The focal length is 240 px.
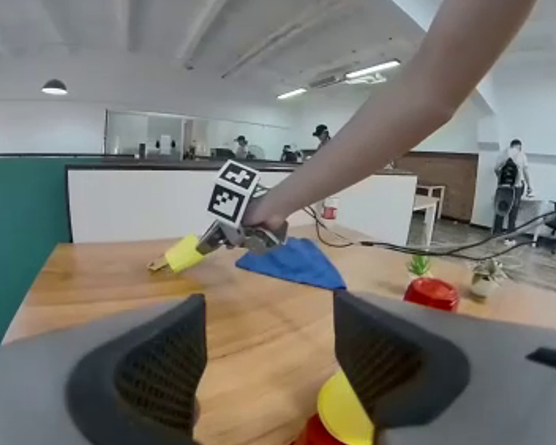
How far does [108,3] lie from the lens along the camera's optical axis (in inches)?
84.39

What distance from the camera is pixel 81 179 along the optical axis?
19.51 inches

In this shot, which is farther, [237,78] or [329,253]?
[237,78]

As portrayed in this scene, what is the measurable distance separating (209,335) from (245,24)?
4470 millimetres

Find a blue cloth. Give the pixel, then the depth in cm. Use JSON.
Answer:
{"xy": [293, 264], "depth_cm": 58.3}

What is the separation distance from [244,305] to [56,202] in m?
0.56

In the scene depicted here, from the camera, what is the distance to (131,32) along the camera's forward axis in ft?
9.98

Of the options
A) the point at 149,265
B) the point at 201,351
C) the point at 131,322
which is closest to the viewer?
the point at 131,322

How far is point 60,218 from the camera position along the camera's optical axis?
19.77 inches

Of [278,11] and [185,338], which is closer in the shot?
[185,338]

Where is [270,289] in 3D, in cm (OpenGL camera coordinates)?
(-1.4, -13.7, -48.3)

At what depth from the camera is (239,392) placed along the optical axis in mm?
251

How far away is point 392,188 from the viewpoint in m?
1.27

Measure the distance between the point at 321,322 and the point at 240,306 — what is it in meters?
0.14

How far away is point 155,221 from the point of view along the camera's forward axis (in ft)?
2.10

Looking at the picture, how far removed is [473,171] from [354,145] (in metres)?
4.88

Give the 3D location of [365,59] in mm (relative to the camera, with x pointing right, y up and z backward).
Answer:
(1771, 3125, -3817)

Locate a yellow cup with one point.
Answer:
[349, 409]

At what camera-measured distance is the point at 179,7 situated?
2587mm
